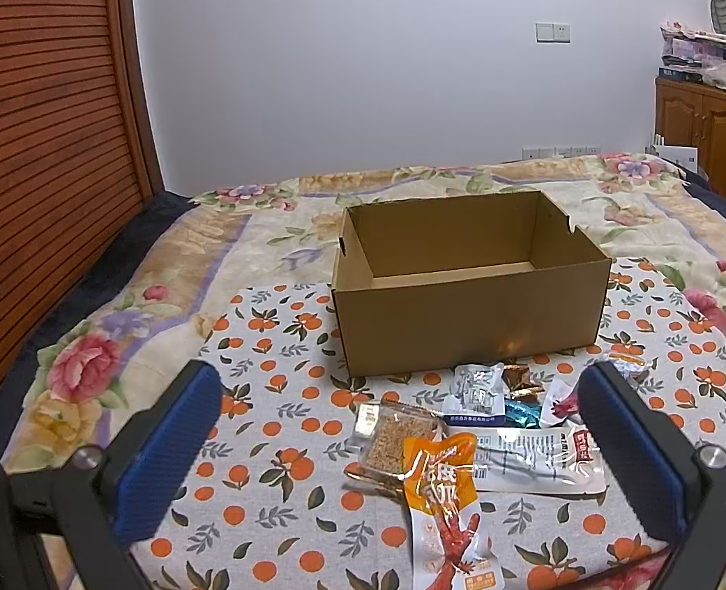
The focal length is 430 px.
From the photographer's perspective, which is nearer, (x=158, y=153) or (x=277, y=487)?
(x=277, y=487)

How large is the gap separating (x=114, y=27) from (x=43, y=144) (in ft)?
1.259

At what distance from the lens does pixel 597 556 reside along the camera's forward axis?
0.266 meters

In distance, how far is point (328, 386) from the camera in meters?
0.497

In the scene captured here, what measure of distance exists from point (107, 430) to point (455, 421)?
398 millimetres

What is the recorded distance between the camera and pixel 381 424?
16.27 inches

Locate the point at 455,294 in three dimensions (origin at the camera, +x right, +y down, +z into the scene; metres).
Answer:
(0.094, 0.000, 0.434)

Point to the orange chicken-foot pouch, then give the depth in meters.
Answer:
(447,518), 0.314 meters

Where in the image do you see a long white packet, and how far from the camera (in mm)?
[538, 459], 349 mm

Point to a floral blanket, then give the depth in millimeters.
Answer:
[719, 233], 703 millimeters

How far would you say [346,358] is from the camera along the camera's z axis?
48.9 centimetres

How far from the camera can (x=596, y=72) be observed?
1.639 metres

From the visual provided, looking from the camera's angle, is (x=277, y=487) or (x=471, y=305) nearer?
(x=277, y=487)

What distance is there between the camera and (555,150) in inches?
73.92

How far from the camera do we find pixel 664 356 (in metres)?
0.435

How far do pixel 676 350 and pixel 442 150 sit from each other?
65.61 inches

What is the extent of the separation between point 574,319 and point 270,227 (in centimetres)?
72.0

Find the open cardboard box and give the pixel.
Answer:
(468, 282)

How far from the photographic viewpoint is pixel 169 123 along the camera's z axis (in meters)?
1.863

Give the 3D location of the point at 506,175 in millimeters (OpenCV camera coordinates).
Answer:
(398, -328, 1109)

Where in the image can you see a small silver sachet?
[477, 384]

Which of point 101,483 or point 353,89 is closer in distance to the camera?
point 101,483
